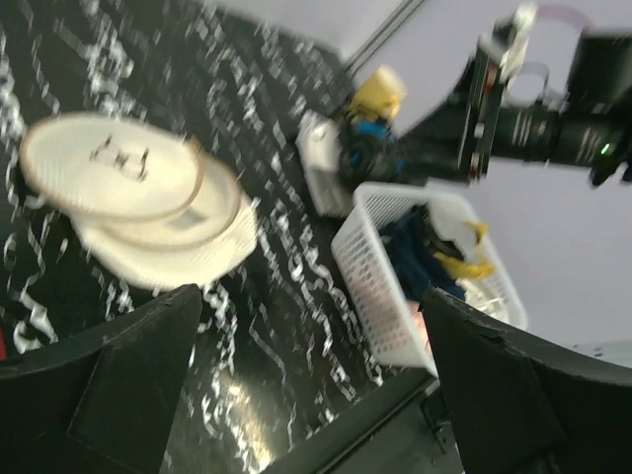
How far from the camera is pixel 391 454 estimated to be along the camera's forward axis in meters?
0.469

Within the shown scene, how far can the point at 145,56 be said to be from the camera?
0.517 meters

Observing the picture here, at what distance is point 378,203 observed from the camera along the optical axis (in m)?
0.570

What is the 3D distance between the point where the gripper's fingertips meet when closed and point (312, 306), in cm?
36.0

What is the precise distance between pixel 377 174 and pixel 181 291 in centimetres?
51.6

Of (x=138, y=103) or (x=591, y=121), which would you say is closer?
(x=591, y=121)

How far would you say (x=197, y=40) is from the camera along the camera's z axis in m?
0.605

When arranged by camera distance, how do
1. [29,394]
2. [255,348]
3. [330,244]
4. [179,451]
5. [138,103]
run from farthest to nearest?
[330,244] → [138,103] → [255,348] → [179,451] → [29,394]

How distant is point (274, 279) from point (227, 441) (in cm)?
19.0

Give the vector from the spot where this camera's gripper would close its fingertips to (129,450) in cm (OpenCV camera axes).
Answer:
(-4.4, 3.2, -5.5)

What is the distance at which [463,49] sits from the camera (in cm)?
81.5

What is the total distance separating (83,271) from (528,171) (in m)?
0.771

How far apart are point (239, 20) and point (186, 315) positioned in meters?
0.738

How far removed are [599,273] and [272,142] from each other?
0.636 m

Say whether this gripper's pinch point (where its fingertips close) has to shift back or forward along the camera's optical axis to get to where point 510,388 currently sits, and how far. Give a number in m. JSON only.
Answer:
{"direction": "back", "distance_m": 0.066}

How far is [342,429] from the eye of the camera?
447 millimetres

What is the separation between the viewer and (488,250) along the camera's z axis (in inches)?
27.74

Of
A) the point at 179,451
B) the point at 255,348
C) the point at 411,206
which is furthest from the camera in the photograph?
the point at 411,206

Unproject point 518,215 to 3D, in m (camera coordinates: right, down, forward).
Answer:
(0.409, -0.051, 0.777)

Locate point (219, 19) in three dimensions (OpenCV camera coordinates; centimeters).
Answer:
(-17.3, -39.1, 67.4)

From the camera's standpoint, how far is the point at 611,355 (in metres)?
0.690

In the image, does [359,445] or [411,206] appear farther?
[411,206]

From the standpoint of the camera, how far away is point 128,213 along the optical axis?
348 mm

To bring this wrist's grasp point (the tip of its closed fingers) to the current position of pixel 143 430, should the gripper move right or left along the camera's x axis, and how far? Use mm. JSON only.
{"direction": "left", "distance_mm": 44}

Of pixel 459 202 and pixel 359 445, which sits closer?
pixel 359 445

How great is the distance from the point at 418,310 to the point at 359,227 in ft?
0.424

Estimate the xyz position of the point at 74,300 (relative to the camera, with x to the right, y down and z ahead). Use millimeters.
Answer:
(-210, 52, 329)
